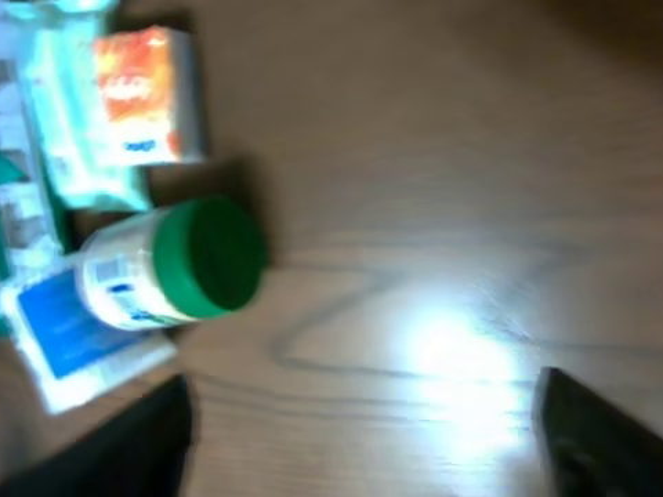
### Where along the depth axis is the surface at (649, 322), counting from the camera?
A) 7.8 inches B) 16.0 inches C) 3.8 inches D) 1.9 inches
A

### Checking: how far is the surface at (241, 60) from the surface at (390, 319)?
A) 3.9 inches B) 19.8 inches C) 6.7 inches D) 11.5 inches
C

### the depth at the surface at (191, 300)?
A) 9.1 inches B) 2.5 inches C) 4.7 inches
A

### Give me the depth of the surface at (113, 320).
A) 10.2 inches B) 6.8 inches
A

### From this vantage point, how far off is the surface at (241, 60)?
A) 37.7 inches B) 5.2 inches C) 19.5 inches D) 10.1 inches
D

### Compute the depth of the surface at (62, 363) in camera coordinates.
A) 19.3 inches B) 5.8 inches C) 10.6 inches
C

